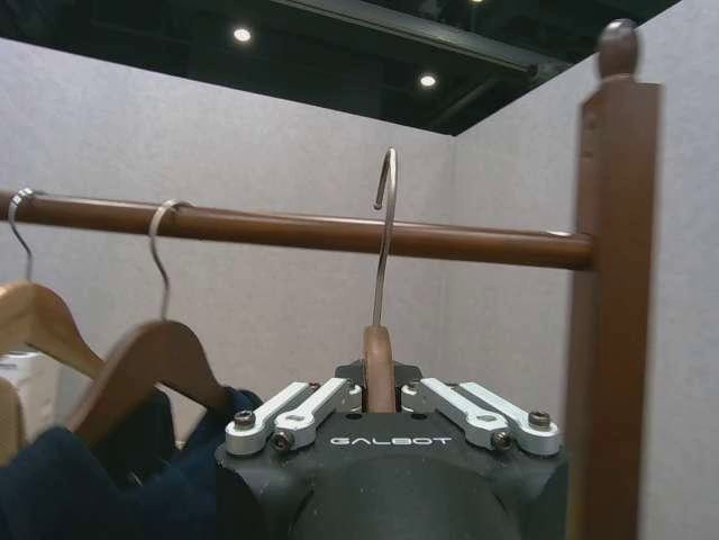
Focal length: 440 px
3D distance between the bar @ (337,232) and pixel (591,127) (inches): 7.1
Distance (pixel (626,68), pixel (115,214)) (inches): 13.9
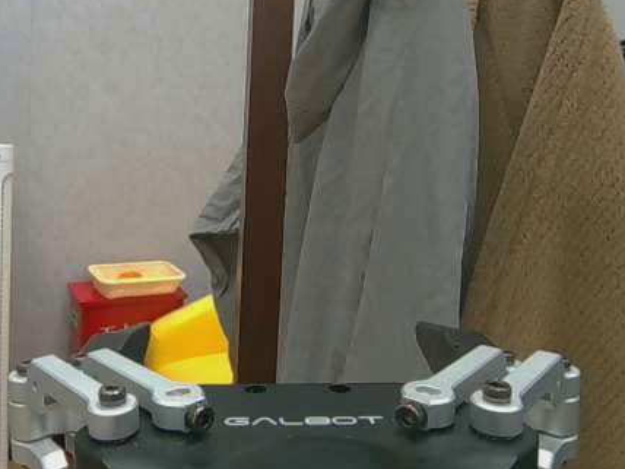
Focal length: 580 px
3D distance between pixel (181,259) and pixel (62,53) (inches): 32.0
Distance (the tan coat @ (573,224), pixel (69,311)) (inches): 72.4
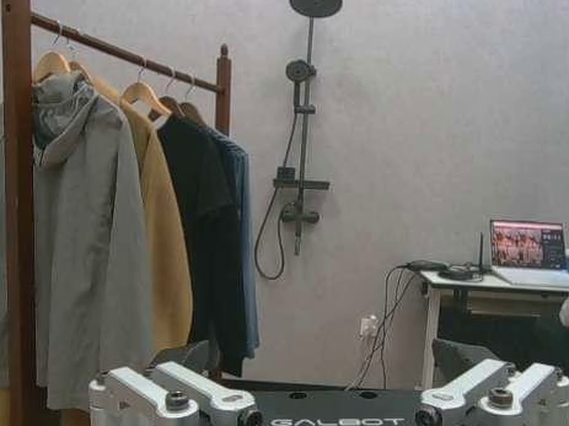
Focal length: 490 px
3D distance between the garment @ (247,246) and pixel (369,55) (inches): 58.1
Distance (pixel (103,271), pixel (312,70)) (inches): 64.1
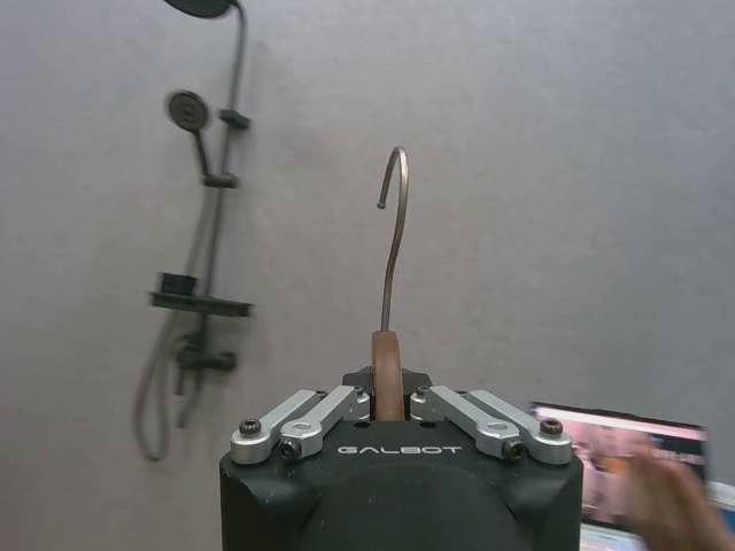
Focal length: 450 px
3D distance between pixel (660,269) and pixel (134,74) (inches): 65.3
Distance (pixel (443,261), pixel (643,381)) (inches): 22.7
